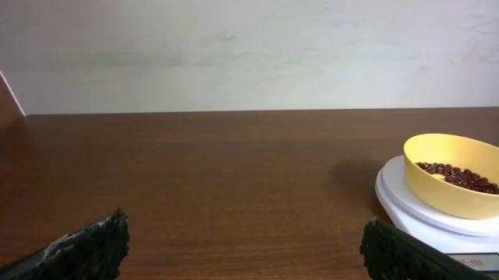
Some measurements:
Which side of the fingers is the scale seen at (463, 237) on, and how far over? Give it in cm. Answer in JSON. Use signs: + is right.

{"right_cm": 22.4}

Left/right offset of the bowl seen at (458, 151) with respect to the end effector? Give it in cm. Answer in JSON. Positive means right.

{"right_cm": 26.9}

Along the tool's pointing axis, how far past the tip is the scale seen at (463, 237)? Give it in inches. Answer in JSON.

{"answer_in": 4.7}

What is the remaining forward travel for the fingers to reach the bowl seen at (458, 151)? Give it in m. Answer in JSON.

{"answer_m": 0.215}

